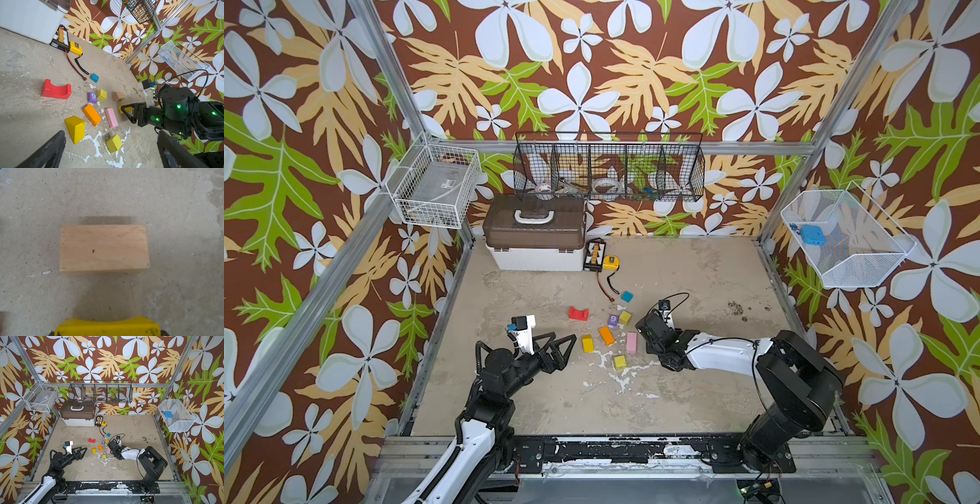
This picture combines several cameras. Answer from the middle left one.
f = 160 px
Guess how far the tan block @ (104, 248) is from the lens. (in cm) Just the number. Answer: 10.2
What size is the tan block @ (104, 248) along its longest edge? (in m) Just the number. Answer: 0.058
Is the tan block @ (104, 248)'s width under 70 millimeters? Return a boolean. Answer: true
